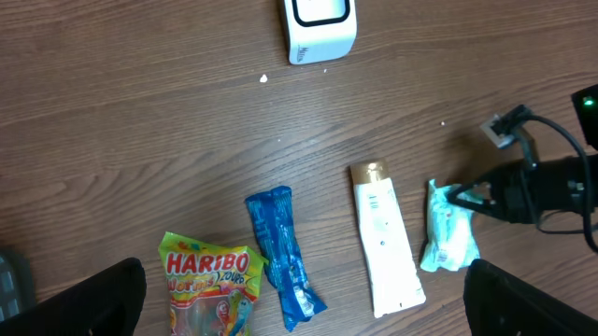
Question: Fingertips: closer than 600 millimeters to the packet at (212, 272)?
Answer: Yes.

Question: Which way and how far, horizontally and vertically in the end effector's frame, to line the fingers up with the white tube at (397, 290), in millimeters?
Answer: Right 133 millimeters and down 259 millimeters.

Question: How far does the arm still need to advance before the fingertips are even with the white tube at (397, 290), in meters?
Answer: ~0.227 meters.

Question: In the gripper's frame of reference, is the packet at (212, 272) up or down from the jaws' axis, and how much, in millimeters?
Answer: Down 199 millimeters.

